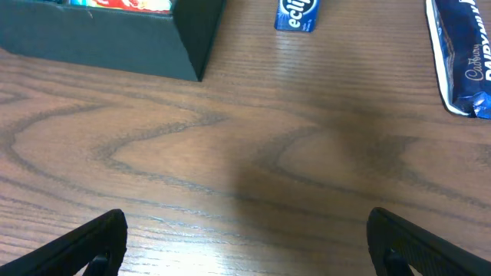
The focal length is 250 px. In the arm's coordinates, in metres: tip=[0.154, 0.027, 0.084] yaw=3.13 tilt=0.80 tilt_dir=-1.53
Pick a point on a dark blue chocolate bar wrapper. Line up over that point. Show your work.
Dark blue chocolate bar wrapper: pixel (456, 24)
Spot straight below the gripper: (251, 230)
Offset right in the image ~ 0.179 m
Offset up in the image ~ 0.168 m
Image right, in the arm's axes = (cos(yaw), sin(yaw)) = (cos(3.13), sin(3.13)) = (-1.000, 0.012)
Image up, in the arm's axes = (-sin(yaw), cos(yaw)) = (-0.012, -1.000)
Move = offset right * image right + offset up * image up = 0.179 * (-1.000, 0.012) + 0.168 * (-0.012, -1.000) = (-0.181, -0.166) m
Target = tip + move = (0.154, 0.027) + (-0.181, -0.166) = (-0.027, -0.139) m
Length of the move = sqrt((-0.181)**2 + (-0.166)**2) = 0.246 m
Already lined up (within 0.02 m)? 0.246 >= 0.02, so no
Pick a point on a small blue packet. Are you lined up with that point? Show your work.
Small blue packet: pixel (290, 18)
Spot straight below the gripper: (251, 230)
Offset right in the image ~ 0.039 m
Offset up in the image ~ 0.184 m
Image right, in the arm's axes = (cos(yaw), sin(yaw)) = (cos(3.13), sin(3.13)) = (-1.000, 0.012)
Image up, in the arm's axes = (-sin(yaw), cos(yaw)) = (-0.012, -1.000)
Move = offset right * image right + offset up * image up = 0.039 * (-1.000, 0.012) + 0.184 * (-0.012, -1.000) = (-0.041, -0.184) m
Target = tip + move = (0.154, 0.027) + (-0.041, -0.184) = (0.113, -0.157) m
Length of the move = sqrt((-0.041)**2 + (-0.184)**2) = 0.189 m
Lined up (within 0.02 m)? 0.189 >= 0.02, so no
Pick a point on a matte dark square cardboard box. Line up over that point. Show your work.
Matte dark square cardboard box: pixel (133, 41)
Spot straight below the gripper: (251, 230)
Offset right in the image ~ -0.088 m
Offset up in the image ~ 0.136 m
Image right, in the arm's axes = (cos(yaw), sin(yaw)) = (cos(3.13), sin(3.13)) = (-1.000, 0.012)
Image up, in the arm's axes = (-sin(yaw), cos(yaw)) = (-0.012, -1.000)
Move = offset right * image right + offset up * image up = -0.088 * (-1.000, 0.012) + 0.136 * (-0.012, -1.000) = (0.086, -0.137) m
Target = tip + move = (0.154, 0.027) + (0.086, -0.137) = (0.240, -0.110) m
Length of the move = sqrt(0.086**2 + (-0.137)**2) = 0.162 m
Already lined up (within 0.02 m)? 0.162 >= 0.02, so no
